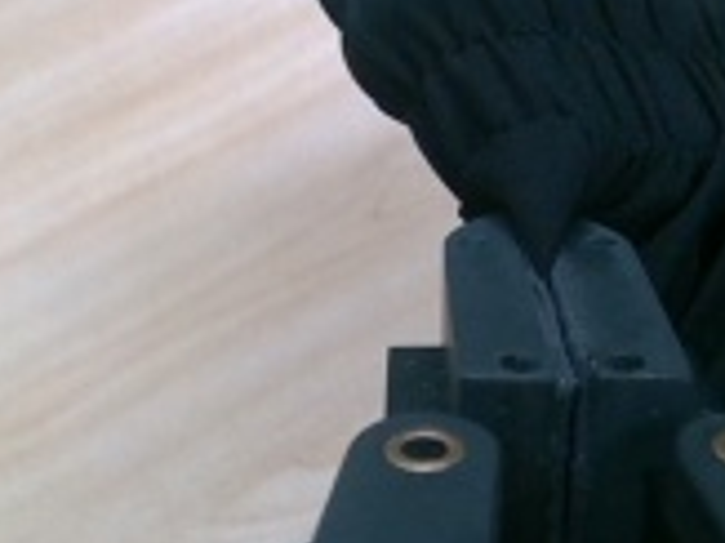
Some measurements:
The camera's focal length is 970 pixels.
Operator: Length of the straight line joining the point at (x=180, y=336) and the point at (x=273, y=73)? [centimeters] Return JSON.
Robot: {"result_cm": 9.7}
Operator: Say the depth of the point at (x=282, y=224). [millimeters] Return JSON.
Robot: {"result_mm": 275}
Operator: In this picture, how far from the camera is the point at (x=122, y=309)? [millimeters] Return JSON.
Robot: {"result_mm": 264}
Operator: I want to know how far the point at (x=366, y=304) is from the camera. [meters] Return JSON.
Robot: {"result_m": 0.258}
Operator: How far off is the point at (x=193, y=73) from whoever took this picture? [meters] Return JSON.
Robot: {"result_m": 0.312}
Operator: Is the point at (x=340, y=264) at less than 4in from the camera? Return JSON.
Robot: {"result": false}
